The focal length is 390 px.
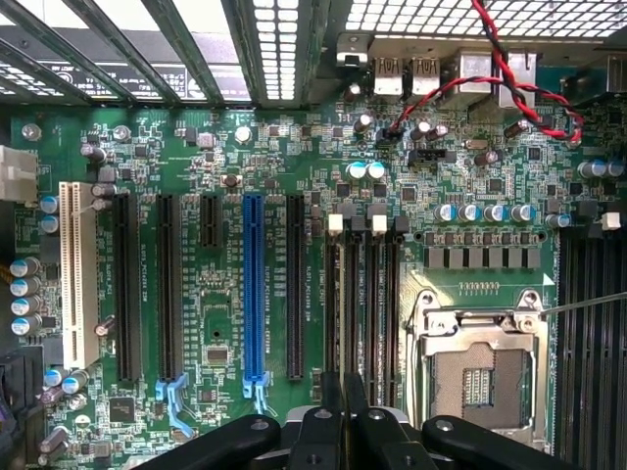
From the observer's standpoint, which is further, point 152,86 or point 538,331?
point 538,331

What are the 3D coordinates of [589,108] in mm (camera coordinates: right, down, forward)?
(146, -70, 202)

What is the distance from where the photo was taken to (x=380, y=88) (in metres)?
0.179

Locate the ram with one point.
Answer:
(342, 366)

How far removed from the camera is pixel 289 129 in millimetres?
193

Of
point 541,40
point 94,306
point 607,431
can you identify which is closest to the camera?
point 541,40

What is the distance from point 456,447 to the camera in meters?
0.094

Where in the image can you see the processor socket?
(481, 362)

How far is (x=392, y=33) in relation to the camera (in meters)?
0.158

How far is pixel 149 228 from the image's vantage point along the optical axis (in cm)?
19.0

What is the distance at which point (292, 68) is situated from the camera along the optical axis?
143 mm

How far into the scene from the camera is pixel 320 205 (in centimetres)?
19.6

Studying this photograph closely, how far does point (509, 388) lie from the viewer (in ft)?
0.668

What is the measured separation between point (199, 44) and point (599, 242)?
0.230 m

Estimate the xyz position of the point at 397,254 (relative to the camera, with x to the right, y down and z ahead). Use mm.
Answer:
(43, 7, 195)

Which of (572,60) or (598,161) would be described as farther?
(598,161)

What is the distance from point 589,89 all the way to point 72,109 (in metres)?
0.251

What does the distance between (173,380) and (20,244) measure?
0.327ft

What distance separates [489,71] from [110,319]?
0.692ft
